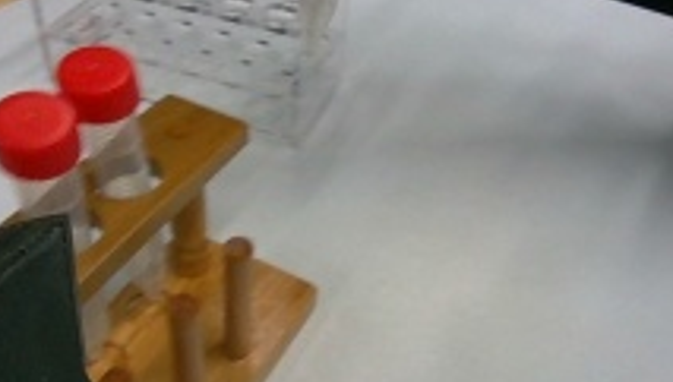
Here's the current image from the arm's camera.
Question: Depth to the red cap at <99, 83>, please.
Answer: approximately 17.8 cm

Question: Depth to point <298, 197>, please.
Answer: approximately 34.9 cm

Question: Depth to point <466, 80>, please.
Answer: approximately 44.7 cm

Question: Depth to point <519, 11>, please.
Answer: approximately 52.7 cm

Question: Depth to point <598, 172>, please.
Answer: approximately 38.5 cm

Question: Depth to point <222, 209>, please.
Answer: approximately 33.7 cm

